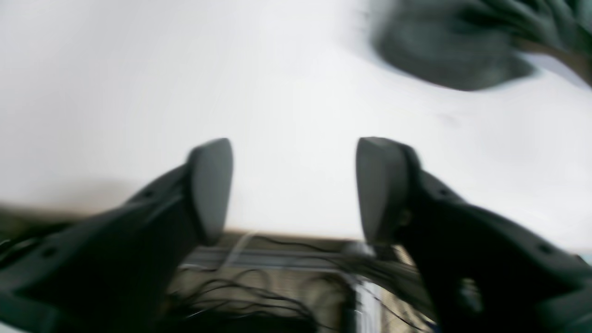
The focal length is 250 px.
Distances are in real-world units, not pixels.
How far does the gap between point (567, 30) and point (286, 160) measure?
0.25 meters

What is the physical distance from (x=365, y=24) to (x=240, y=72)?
11.9 cm

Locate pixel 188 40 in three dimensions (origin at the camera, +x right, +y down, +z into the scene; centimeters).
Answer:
(-10.1, -11.6, 22.5)

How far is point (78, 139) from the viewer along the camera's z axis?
0.20 m

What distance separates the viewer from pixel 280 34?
223mm

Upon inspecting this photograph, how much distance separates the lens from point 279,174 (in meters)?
0.19

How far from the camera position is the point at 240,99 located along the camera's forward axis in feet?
0.68

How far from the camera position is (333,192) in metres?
0.19

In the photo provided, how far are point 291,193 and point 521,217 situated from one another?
0.17 metres

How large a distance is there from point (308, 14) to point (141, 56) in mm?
154

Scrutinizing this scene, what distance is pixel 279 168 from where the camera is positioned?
0.19 m

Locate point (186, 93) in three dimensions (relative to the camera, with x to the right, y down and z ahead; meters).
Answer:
(-0.097, -0.064, 0.212)

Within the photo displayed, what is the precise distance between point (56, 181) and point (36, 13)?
181 millimetres

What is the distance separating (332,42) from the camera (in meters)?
0.22

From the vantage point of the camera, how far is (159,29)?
22.8 centimetres

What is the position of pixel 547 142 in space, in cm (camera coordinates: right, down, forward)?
(20.0, -2.2, 20.0)

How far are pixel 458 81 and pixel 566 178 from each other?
11.3 centimetres

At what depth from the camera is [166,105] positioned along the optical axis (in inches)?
8.25
